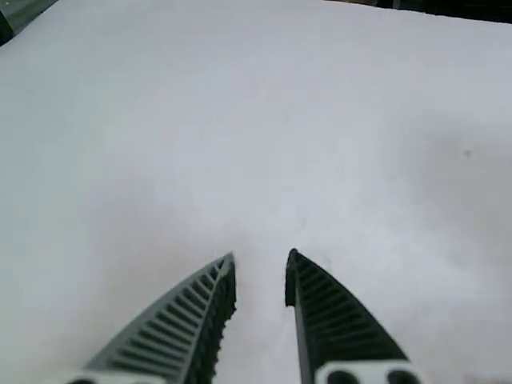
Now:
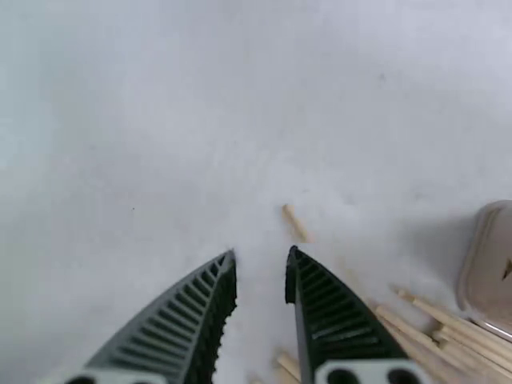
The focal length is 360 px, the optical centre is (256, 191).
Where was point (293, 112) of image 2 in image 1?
[383, 183]
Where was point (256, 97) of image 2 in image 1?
[345, 170]
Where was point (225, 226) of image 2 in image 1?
hidden
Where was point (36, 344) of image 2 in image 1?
out of view
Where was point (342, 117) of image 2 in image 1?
[435, 187]
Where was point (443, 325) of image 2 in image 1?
out of view
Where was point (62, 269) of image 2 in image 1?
hidden
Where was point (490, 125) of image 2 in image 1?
out of view
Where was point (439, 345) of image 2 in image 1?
out of view
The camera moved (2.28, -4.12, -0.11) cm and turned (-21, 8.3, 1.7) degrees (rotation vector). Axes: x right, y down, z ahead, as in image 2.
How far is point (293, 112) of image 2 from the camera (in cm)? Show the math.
Same point in image 1: (383, 183)
Lens distortion: small
Without the rotation = (383, 183) rotated by (21, -8.3, -1.7) degrees = (332, 43)
Parallax in y = 43 − 112 = -69 px
Pixels from centre = 43 − 191 = -148 px
Depth = (focal length × move down − pixels from centre × move ahead) / parallax = (360 × (-4.12) − (-148) × (-0.11)) / (-69) = (-1483.2 − 16.28) / (-69) = -1499.48 / (-69) = 21.7 cm
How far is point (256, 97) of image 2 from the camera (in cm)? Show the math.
Same point in image 1: (345, 170)
Lens distortion: small
Without the rotation = (345, 170) rotated by (21, -8.3, -1.7) degrees = (294, 28)
Parallax in y = 28 − 97 = -69 px
Pixels from centre = 28 − 191 = -163 px
Depth = (focal length × move down − pixels from centre × move ahead) / parallax = (360 × (-4.12) − (-163) × (-0.11)) / (-69) = (-1483.2 − 17.93) / (-69) = -1501.13 / (-69) = 21.8 cm
